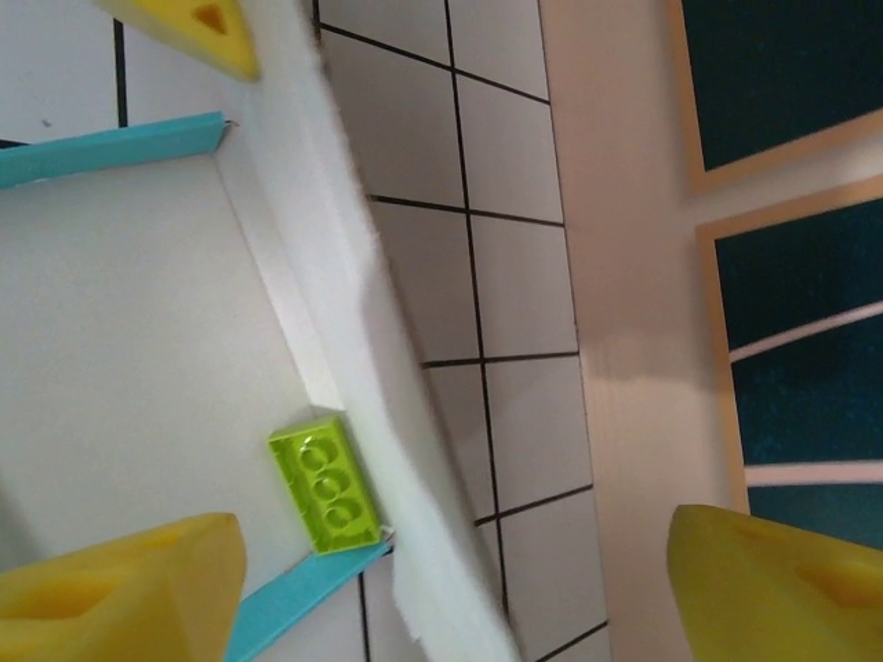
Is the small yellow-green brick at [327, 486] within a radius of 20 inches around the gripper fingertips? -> Yes
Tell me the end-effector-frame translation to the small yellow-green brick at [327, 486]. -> 2.2 inches to the left; 4.1 inches down; 5.1 inches forward
